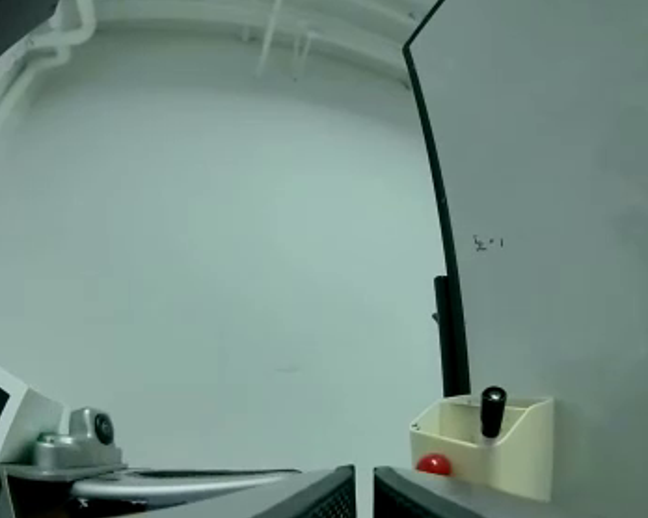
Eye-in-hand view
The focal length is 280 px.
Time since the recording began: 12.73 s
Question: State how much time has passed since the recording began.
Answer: 12.73 seconds have passed since the recording began.

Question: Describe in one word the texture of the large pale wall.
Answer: Smooth

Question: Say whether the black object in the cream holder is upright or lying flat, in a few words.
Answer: Roughly upright

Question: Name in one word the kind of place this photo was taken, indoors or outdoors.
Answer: Indoors

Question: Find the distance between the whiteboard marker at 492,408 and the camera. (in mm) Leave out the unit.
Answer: 152

